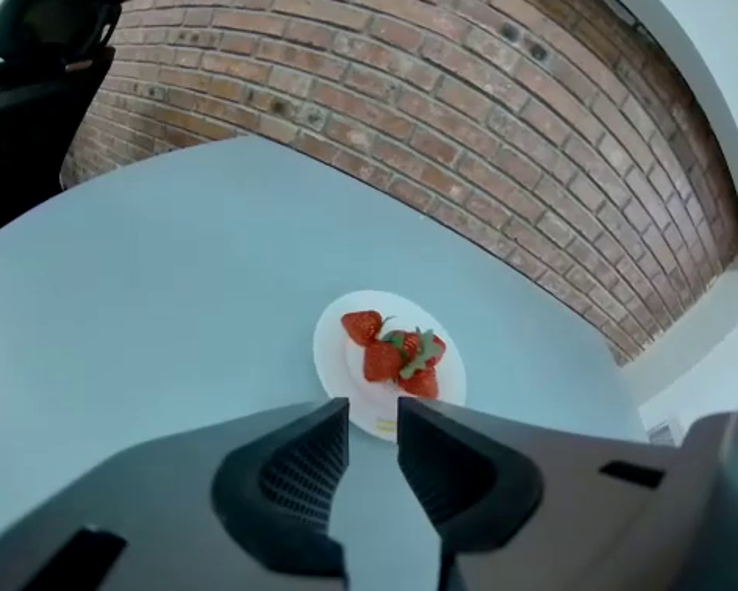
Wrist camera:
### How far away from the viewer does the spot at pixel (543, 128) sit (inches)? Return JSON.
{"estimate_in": 13.9}

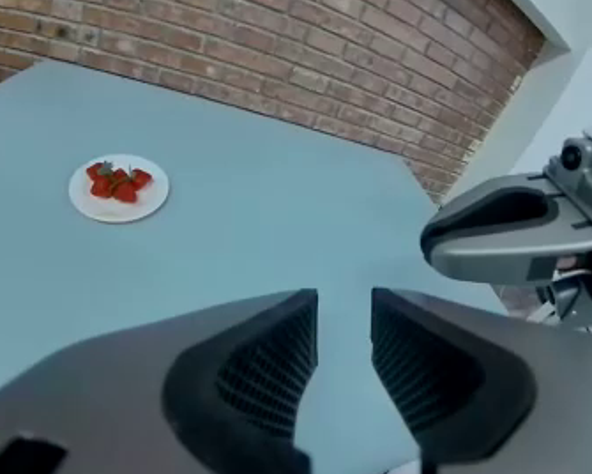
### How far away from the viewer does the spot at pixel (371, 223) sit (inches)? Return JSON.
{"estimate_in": 21.8}

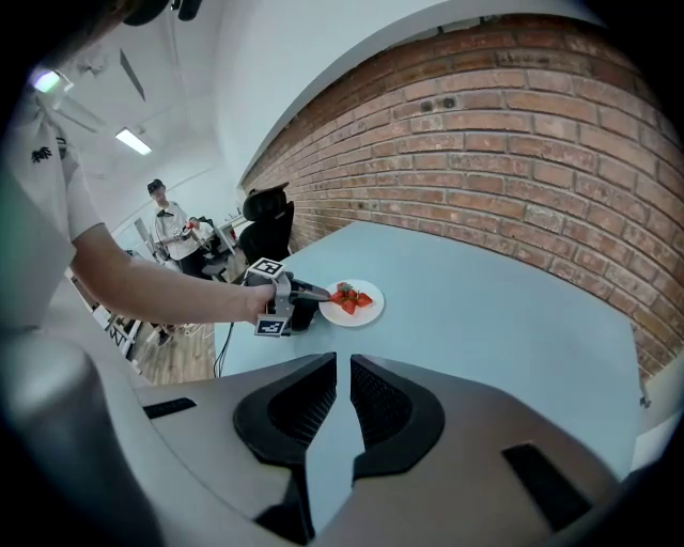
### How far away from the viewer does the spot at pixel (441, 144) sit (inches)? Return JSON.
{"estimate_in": 14.2}

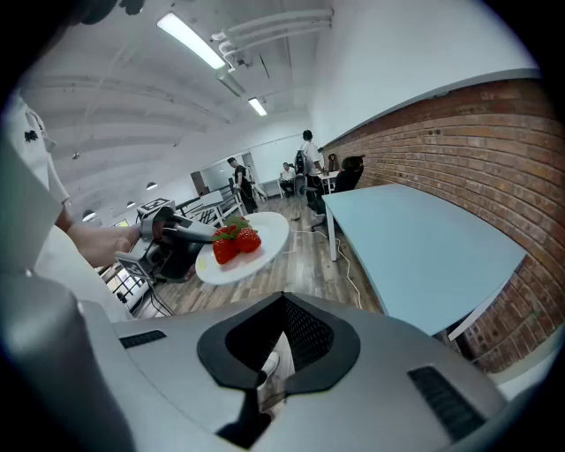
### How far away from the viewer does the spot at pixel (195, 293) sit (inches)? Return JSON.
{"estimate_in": 55.6}

